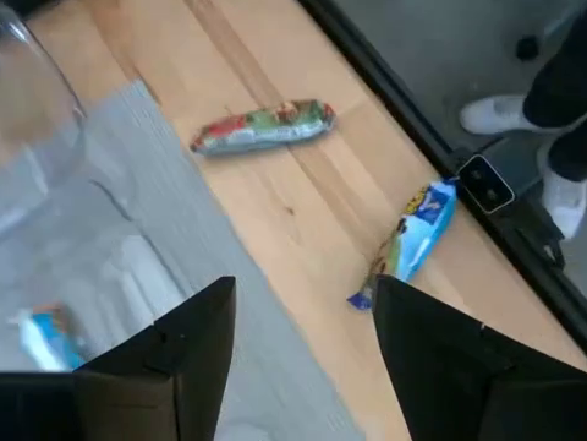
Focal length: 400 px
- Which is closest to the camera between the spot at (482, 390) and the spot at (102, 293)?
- the spot at (482, 390)
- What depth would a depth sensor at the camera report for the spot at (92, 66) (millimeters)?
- about 410 millimeters
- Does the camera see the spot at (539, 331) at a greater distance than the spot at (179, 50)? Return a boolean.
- false
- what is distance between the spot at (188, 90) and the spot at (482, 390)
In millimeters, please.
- about 387 millimeters
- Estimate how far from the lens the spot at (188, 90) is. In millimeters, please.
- about 394 millimeters
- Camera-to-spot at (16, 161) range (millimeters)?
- about 387 millimeters
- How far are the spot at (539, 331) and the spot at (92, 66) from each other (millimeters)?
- about 500 millimeters
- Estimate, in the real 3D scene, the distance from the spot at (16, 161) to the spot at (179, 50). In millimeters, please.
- about 202 millimeters
